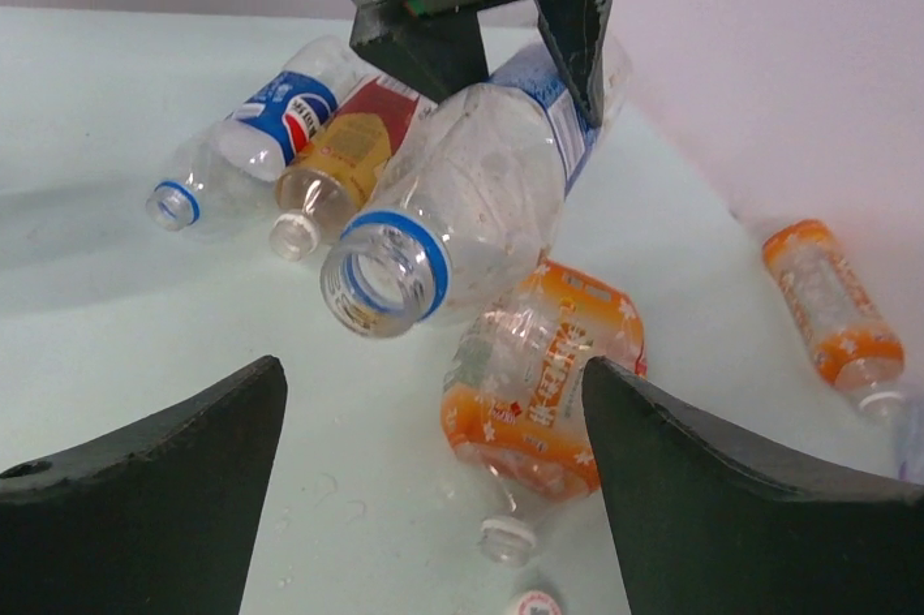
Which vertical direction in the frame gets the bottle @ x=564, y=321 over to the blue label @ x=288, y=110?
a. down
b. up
b
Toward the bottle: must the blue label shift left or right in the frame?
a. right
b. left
a
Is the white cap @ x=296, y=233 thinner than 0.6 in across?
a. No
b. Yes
a
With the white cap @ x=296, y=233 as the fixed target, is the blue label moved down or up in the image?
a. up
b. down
b
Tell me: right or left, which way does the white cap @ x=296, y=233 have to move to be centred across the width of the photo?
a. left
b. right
b
